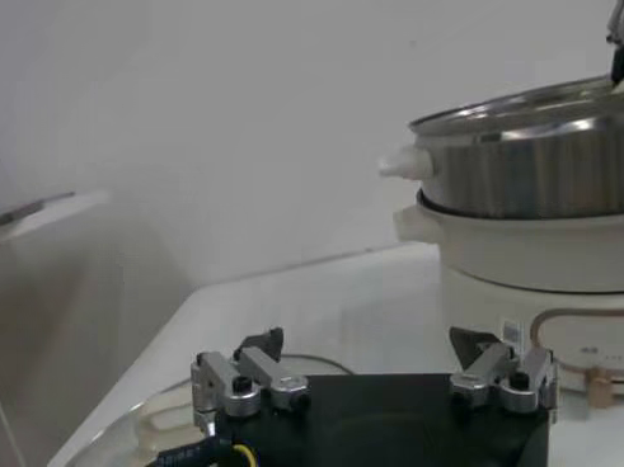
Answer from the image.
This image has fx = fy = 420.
> How far apart, point to point, are the surface at [508, 46] and the surface at [267, 295] in cm? Digits only.
54.7
> How far back from the lens is the surface at [267, 295] in cm? Digits only.
66.7
> Is the surface at [533, 400] nearer than 30cm to the camera or not? Reply YES or NO.
YES
> The surface at [369, 88] is further than the surface at [486, 220] by how much in cm? Digits only.
37.0
